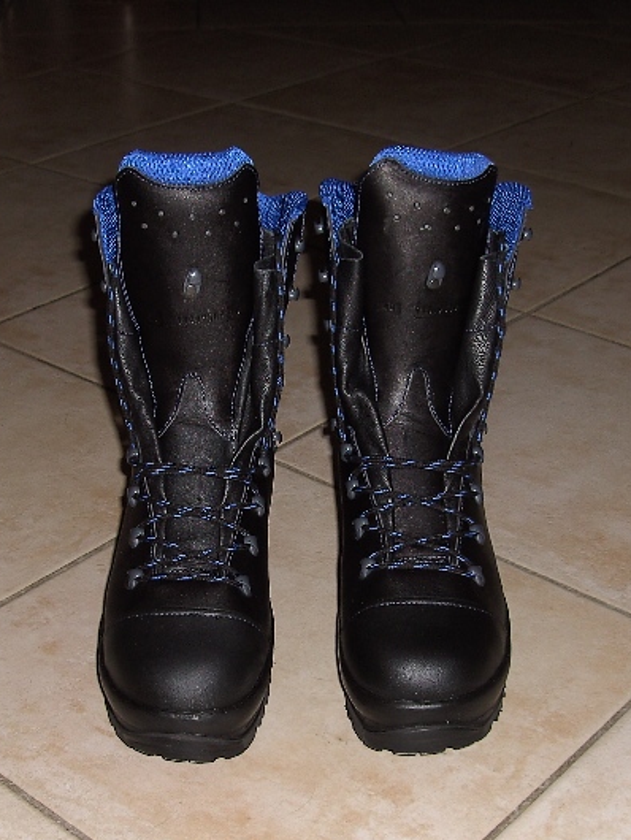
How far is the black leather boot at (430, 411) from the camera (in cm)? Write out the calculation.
Opposite edges: (423, 149), (423, 753)
Real span ≈ 37.9 cm
Apparent span = 753 − 149 = 604 px
Focal length ≈ 1360 px
Depth = focal length × real span ÷ apparent span = 1360 × 37.9 ÷ 604 = 85.3 cm
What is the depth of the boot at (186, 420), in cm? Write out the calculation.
Opposite edges: (198, 153), (198, 763)
Real span ≈ 39.4 cm
Apparent span = 763 − 153 = 610 px
Depth = focal length × real span ÷ apparent span = 1360 × 39.4 ÷ 610 = 87.8 cm
